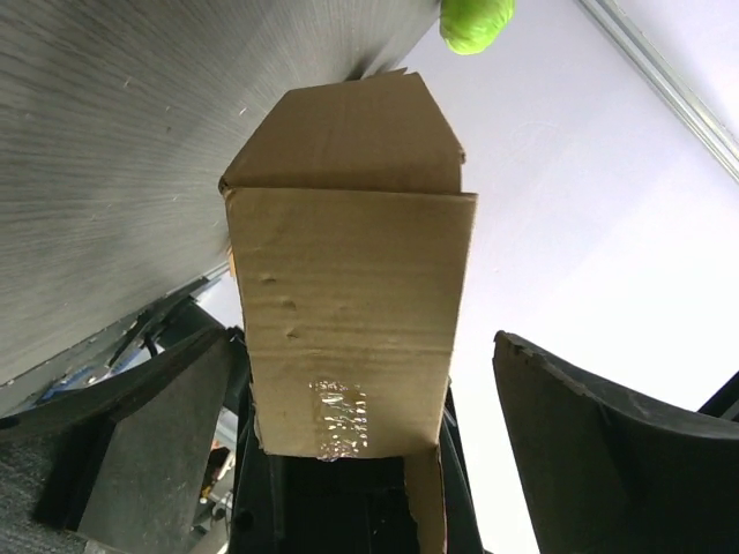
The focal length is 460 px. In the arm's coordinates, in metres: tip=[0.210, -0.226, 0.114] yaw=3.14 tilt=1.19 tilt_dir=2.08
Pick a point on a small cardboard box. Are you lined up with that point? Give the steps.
Small cardboard box: at (350, 212)
Spot straight below the gripper: (91, 125)
Offset right in the picture ≈ 0.033 m
Offset up in the picture ≈ 0.046 m (as if seen from straight overhead; perspective puts the point's pixel below the landing spot)
Picture right, in the arm's axes = (cos(yaw), sin(yaw)) = (cos(3.14), sin(3.14)) = (-1.000, 0.002)
Picture up, in the arm's axes = (-sin(yaw), cos(yaw)) = (-0.002, -1.000)
Move = offset right * picture right + offset up * picture up = 0.033 * (-1.000, 0.002) + 0.046 * (-0.002, -1.000) = (-0.033, -0.046) m
Goal = tip + move = (0.210, -0.226) + (-0.033, -0.046) = (0.177, -0.272) m
Length of the move = sqrt((-0.033)^2 + (-0.046)^2) = 0.057 m
Lined up (within 0.02 m)? 0.057 >= 0.02, so no
